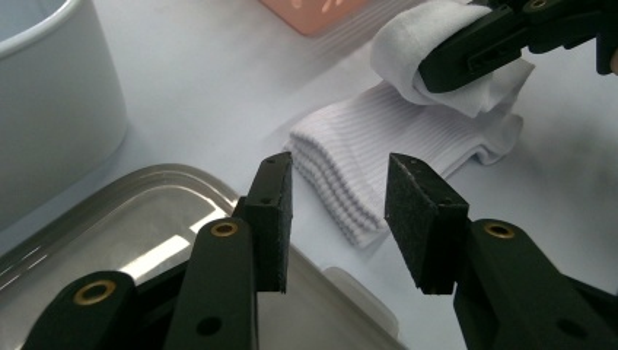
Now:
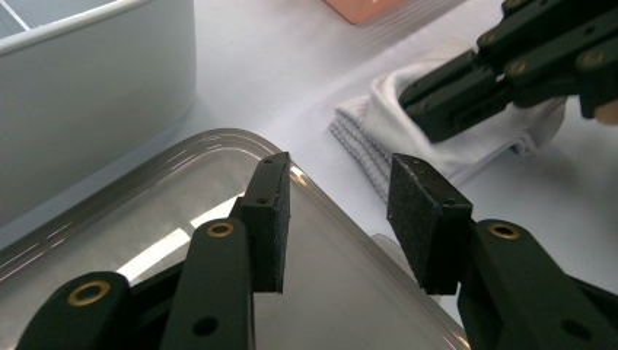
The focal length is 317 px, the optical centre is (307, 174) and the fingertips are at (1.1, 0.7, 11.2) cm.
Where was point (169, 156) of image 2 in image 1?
[110, 193]
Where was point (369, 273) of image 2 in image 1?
[323, 312]
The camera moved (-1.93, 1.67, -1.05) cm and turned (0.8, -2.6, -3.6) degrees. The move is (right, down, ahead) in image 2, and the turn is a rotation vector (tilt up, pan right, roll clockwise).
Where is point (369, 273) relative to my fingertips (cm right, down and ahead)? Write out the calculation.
In image 1: (323, 312)
Lens distortion: small
Without the rotation = (323, 312) rotated by (-0.8, 2.6, 3.6) degrees = (329, 319)
Disparity in y = 319 - 273 = 46 px
Pixels from centre = 319 - 174 = 145 px
Depth = (focal length × move down - pixels from centre × move ahead) / disparity = (317 × 1.67 - 145 × (-1.05)) / 46 = (529.39 - (-152.25)) / 46 = 681.64 / 46 = 14.8 cm
Right of the camera = (x - centre x) × depth / focal length = (369 - 307) × 14.8 / 317 = 2.9 cm
Down from the camera = (y - centre y) × depth / focal length = (273 - 174) × 14.8 / 317 = 4.6 cm
Offset = (right, down, depth) - fingertips = (2.9, 4.6, 14.8) - (1.1, 0.7, 11.2) = (1.8, 3.9, 3.6) cm
Between the fingers? no
